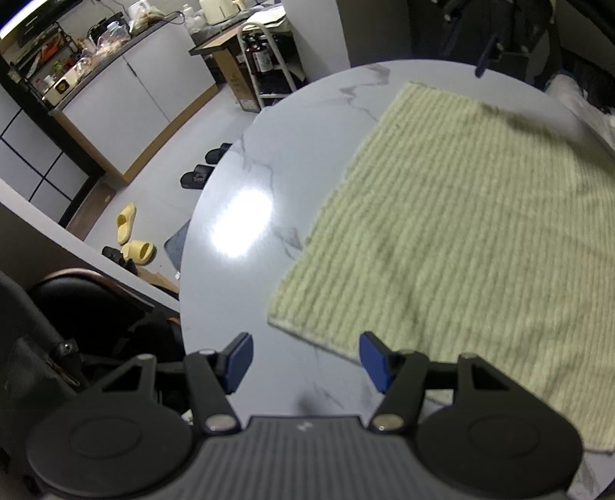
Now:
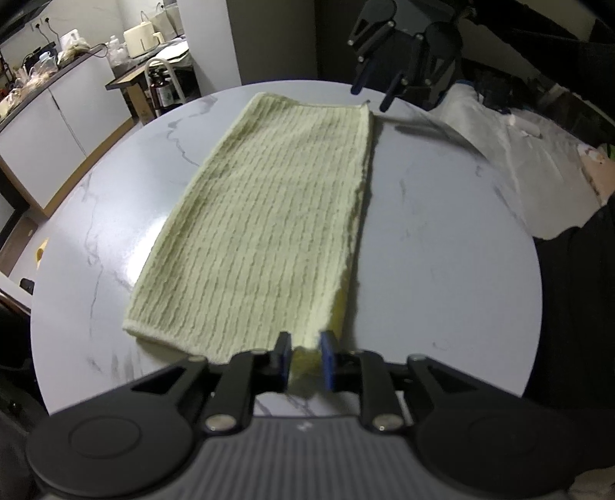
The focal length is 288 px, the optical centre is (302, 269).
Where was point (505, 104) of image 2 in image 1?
[605, 102]
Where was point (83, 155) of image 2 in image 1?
[166, 121]
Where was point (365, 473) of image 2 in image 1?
on the gripper
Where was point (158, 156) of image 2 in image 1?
[345, 129]
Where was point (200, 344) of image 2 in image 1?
hidden
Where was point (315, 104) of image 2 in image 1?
[501, 99]
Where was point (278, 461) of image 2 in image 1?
on the gripper
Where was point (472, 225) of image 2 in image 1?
out of view
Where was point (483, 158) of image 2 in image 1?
out of view
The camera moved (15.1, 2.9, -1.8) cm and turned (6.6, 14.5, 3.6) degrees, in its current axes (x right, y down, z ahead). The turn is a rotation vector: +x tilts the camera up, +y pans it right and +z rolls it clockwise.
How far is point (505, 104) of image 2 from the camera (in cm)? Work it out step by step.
Same point in image 1: (605, 102)
Lens distortion: too large to triangulate
Estimated depth: about 78.0 cm
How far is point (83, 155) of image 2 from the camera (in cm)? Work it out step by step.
Same point in image 1: (166, 121)
Lens distortion: too large to triangulate
Estimated depth: about 141.0 cm
